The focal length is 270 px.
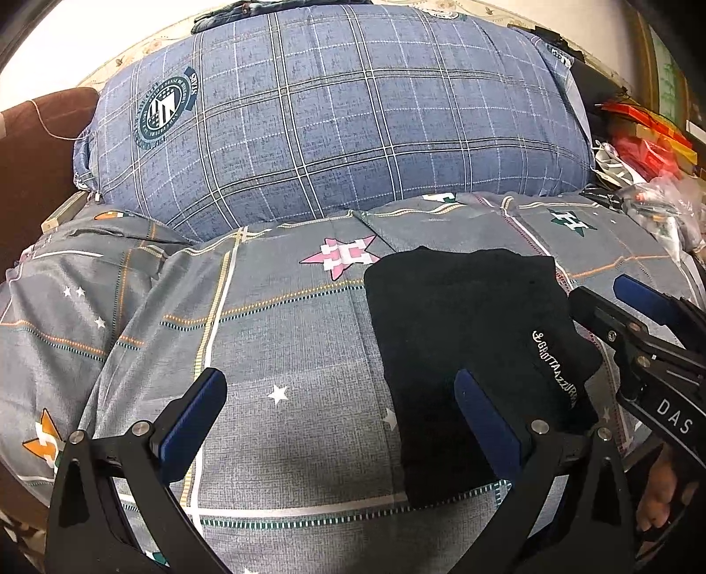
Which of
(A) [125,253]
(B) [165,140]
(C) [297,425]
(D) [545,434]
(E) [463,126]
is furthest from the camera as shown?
(E) [463,126]

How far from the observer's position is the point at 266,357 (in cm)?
22.5

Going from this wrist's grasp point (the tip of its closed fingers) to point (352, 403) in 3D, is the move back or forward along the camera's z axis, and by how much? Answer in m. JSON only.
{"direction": "forward", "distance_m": 0.055}

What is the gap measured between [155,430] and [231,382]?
0.152 m

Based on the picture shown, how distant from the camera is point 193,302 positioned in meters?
0.295

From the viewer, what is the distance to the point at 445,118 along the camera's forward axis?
0.404m

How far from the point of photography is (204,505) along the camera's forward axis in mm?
130

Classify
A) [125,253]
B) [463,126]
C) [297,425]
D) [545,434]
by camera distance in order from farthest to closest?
[463,126], [125,253], [297,425], [545,434]

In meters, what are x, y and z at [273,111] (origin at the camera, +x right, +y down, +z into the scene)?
(-0.112, -0.301, 0.377)

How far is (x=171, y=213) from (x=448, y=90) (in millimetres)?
569

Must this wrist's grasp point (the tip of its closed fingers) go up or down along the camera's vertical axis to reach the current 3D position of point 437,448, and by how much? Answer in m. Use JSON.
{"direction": "down", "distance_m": 0.052}

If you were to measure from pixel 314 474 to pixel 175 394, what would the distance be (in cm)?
14.5

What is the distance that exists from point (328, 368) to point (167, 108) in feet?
1.716

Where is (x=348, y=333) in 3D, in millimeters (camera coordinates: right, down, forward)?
(7, 38, 234)

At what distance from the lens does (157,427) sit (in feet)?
0.214

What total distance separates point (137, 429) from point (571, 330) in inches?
10.29

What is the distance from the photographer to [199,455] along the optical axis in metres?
0.162

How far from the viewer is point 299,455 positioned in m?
0.161

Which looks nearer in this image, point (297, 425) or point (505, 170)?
point (297, 425)

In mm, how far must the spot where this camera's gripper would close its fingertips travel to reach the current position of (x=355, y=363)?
84

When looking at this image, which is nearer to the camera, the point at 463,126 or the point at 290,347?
the point at 290,347

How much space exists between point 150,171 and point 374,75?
0.442 m

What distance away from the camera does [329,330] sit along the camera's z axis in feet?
0.784

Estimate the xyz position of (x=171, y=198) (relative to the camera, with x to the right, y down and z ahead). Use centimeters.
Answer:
(-30.5, -16.7, 40.5)

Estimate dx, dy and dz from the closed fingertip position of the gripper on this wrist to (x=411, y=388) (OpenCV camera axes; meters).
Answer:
(0.042, 0.023, 0.017)

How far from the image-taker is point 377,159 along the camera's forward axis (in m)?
0.427
